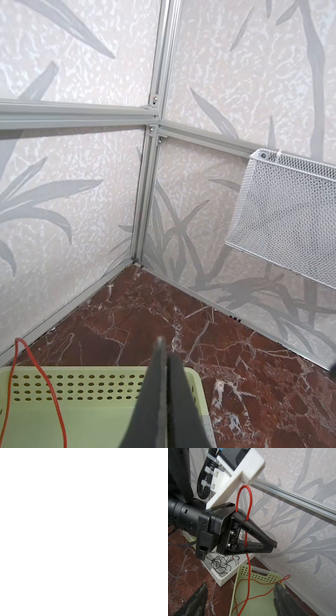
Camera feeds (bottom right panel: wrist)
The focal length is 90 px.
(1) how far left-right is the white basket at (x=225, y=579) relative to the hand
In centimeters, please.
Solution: Left: 6.0 centimeters.
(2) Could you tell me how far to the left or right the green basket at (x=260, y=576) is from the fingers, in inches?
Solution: Right: 4.1 inches.
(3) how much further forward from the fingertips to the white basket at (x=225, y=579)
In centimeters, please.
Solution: Approx. 22.2 centimeters.
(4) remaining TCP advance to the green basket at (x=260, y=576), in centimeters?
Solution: Approx. 26.3 centimeters.
